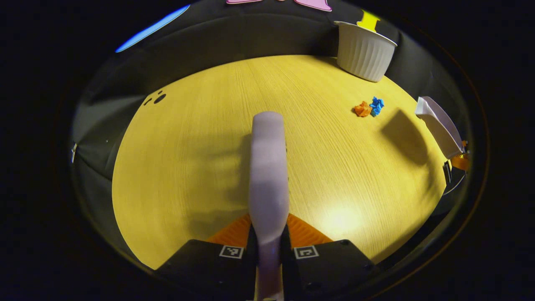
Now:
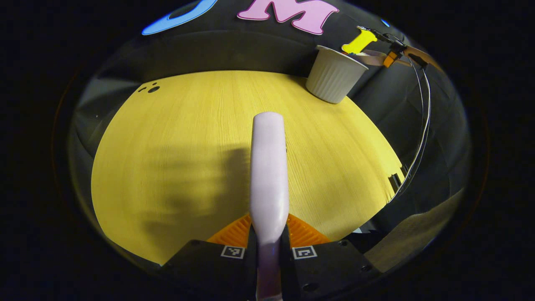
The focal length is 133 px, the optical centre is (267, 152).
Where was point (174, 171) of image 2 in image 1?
hidden
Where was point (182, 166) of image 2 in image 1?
hidden
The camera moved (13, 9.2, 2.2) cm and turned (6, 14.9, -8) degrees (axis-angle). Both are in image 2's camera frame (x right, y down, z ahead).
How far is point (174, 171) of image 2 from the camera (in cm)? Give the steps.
In image 1: hidden, so can't triangulate
Depth by eye ≈ 20.3 cm
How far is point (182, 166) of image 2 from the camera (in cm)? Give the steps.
In image 1: hidden, so can't triangulate
Depth by eye ≈ 21.2 cm
